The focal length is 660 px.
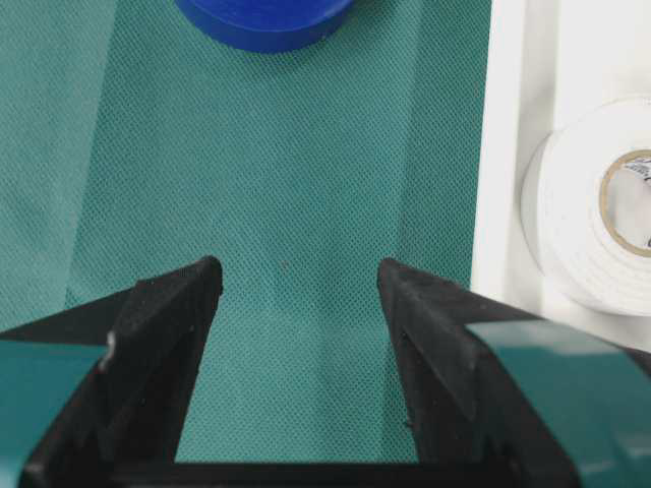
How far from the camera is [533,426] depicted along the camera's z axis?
0.256ft

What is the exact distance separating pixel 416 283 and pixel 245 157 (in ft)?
0.39

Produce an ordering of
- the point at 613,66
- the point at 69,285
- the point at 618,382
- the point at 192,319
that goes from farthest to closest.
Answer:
the point at 613,66, the point at 69,285, the point at 192,319, the point at 618,382

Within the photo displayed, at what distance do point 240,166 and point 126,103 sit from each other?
44 mm

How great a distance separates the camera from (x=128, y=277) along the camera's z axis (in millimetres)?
220

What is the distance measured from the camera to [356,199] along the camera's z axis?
23.4 cm

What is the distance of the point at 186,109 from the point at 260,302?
71mm

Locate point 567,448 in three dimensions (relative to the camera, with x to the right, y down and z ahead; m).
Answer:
(0.029, 0.023, 0.078)

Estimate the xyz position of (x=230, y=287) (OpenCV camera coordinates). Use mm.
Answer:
(-31, 11, 224)

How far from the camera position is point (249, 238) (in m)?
0.23

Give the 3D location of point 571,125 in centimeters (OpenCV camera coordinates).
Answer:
(8.6, -4.4, 22.8)

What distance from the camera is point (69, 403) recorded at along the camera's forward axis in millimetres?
78

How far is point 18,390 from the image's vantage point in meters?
0.08

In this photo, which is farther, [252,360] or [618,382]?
[252,360]

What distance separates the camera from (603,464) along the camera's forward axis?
79 mm

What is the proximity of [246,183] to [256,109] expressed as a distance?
0.088 feet

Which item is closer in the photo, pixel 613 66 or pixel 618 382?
pixel 618 382

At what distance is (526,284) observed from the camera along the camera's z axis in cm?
23.6

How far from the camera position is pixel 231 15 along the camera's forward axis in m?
0.21

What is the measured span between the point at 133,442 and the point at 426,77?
17.4 centimetres

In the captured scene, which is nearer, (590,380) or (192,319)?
(590,380)

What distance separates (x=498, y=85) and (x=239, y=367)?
0.12 m

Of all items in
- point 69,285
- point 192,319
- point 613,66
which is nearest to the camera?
point 192,319
